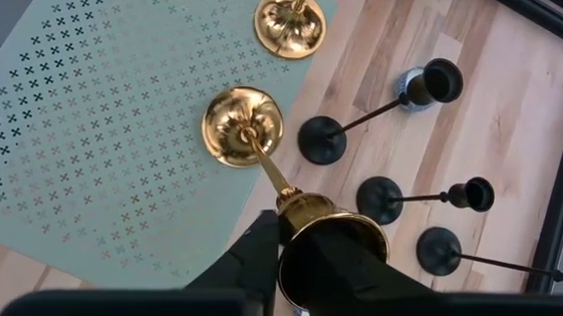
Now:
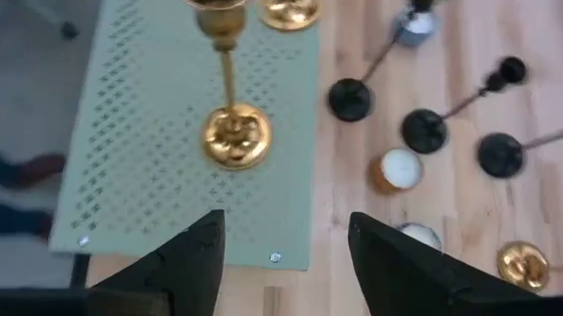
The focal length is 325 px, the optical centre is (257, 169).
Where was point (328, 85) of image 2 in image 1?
[306, 118]
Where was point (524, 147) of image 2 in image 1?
[461, 256]
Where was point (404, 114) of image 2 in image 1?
[369, 176]
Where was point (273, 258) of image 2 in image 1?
hidden
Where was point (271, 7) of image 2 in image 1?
[269, 24]
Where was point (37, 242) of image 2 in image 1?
out of view
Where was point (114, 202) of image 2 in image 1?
[3, 171]
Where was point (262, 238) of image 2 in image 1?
[155, 271]
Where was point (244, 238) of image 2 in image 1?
[135, 264]
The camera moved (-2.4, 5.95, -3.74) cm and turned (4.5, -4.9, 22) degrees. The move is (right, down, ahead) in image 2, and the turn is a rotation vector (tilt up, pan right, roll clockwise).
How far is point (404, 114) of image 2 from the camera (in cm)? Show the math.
Same point in image 1: (369, 176)
Lens distortion: small
Without the rotation = (369, 176) rotated by (-4.5, 4.9, -22) degrees = (400, 152)
Parallax in y = 152 - 114 = 38 px
Pixels from centre = 152 - 169 = -17 px
Depth = (focal length * move down - pixels from centre * move ahead) / parallax = (325 * 5.95 - (-17) * (-3.74)) / 38 = (1933.75 - 63.58) / 38 = 1870.17 / 38 = 49.2 cm
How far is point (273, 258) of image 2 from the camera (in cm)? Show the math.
Same point in image 1: hidden, so can't triangulate
Estimated depth ~ 28.5 cm
